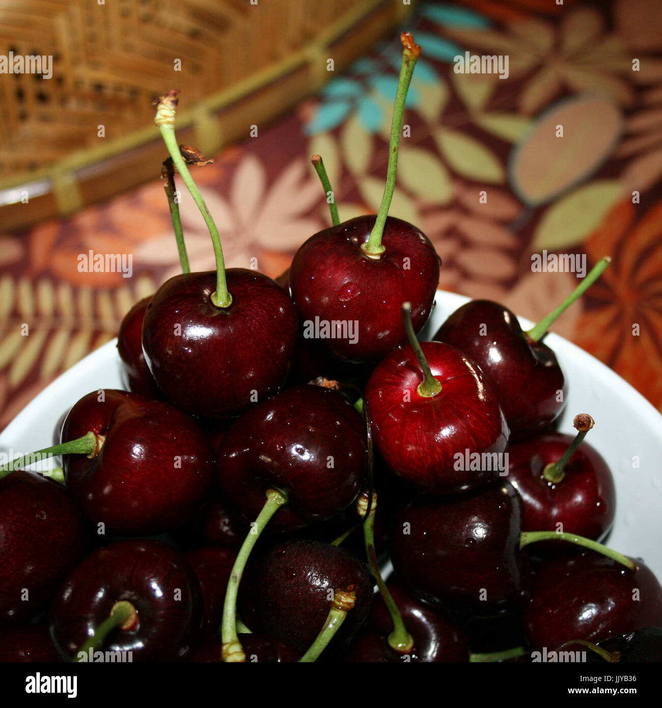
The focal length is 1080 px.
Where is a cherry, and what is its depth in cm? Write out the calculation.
Position in the image: (366, 268)
Endpoints: (346, 358), (420, 49)
Size in the image = sqrt((420 - 346)**2 + (358 - 49)**2) = 318 px
True size ~ 5.6 cm
Distance from the camera = focal length * true size / size in the image = 1080 * 5.6 / 318 = 19.0 cm
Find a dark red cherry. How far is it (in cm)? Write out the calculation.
Position in the image: (436, 421)
Endpoints: (389, 355), (483, 484)
Size in the image = sqrt((483 - 389)**2 + (484 - 355)**2) = 160 px
True size ~ 2.7 cm
Distance from the camera = focal length * true size / size in the image = 1080 * 2.7 / 160 = 18.2 cm
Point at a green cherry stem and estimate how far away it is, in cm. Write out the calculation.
Position in the image: (393, 144)
Endpoints: (374, 257), (410, 34)
Size in the image = sqrt((410 - 374)**2 + (257 - 34)**2) = 226 px
True size ~ 3.8 cm
Distance from the camera = focal length * true size / size in the image = 1080 * 3.8 / 226 = 18.2 cm
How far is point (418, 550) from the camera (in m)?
0.19
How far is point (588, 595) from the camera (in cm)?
19.7
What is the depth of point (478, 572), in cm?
19.0
